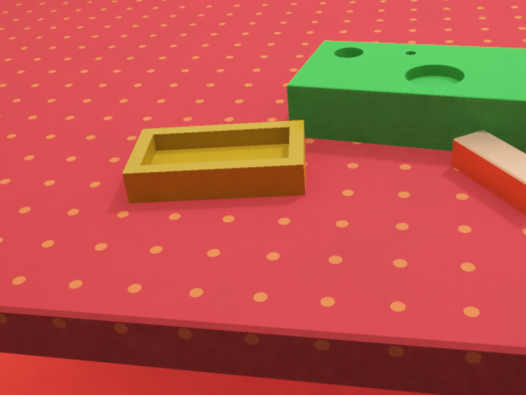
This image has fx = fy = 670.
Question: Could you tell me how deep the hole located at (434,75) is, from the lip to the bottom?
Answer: 0.7 cm

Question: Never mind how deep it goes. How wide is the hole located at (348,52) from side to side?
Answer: 1.9 cm

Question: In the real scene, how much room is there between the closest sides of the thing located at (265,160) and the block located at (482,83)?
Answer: 1.4 cm

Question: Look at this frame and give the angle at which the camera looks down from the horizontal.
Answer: 32 degrees

